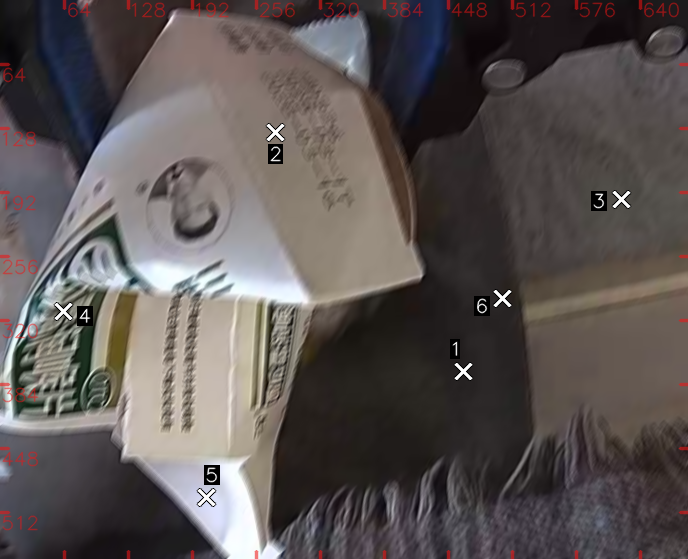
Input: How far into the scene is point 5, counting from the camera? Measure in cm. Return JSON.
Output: {"answer_cm": 12.8}
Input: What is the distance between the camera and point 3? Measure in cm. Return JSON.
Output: {"answer_cm": 38.2}
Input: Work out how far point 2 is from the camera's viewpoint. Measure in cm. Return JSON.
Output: {"answer_cm": 8.2}
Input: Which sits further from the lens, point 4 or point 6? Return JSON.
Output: {"answer": "point 6"}
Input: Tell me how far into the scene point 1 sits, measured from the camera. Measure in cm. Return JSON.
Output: {"answer_cm": 17.0}
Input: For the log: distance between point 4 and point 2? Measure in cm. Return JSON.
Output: {"answer_cm": 5.4}
